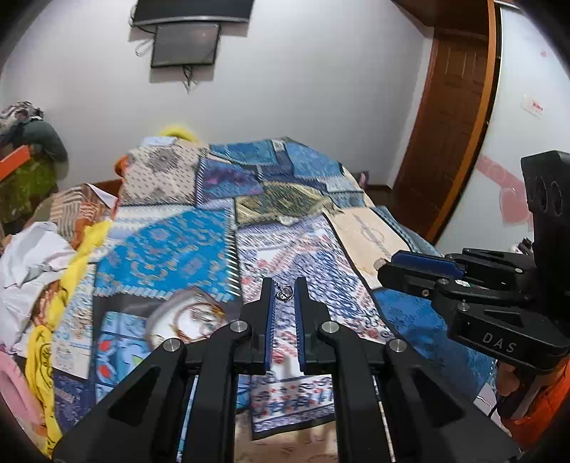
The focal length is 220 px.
[INFO] depth at point (399,151): 2.0m.
[INFO] point (332,68) distance to camera: 1.3m.
[INFO] distance camera to point (357,106): 1.5m.
[INFO] far object point (449,222) vs point (151,291): Point (449,222).
